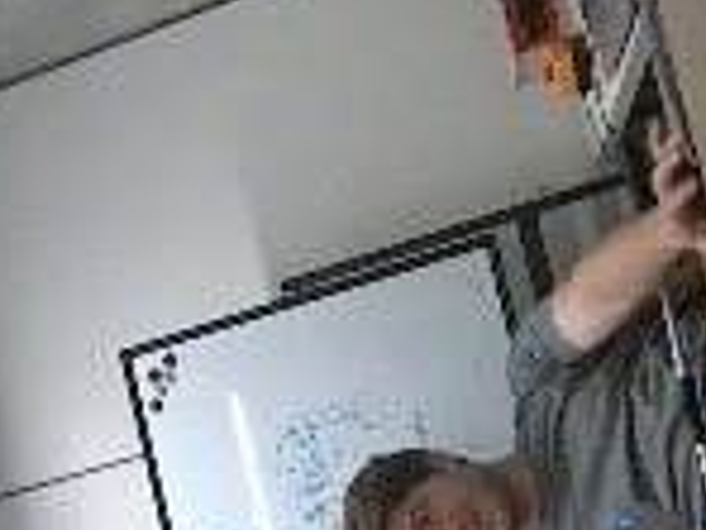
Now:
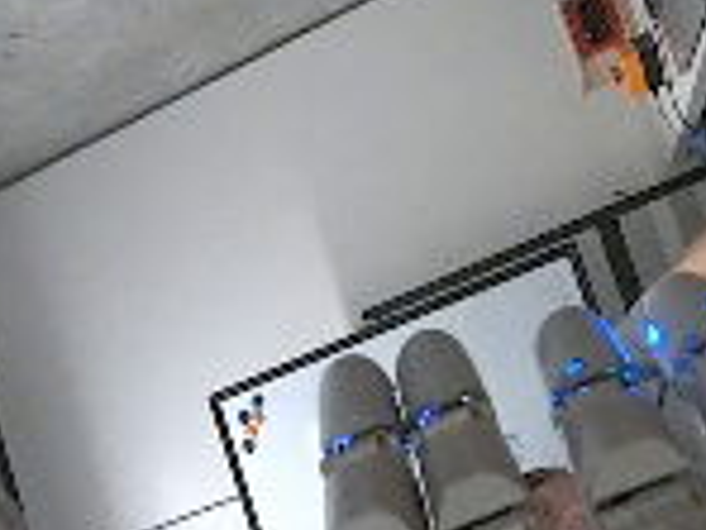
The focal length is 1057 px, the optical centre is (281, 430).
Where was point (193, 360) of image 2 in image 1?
[110, 314]
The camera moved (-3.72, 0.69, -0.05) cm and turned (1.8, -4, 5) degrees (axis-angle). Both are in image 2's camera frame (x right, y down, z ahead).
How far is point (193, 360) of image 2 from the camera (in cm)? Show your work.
Match in image 1: (110, 314)
Lens distortion: small, but non-square pixels can throw off triangulation
Estimated depth ≈ 263.0 cm
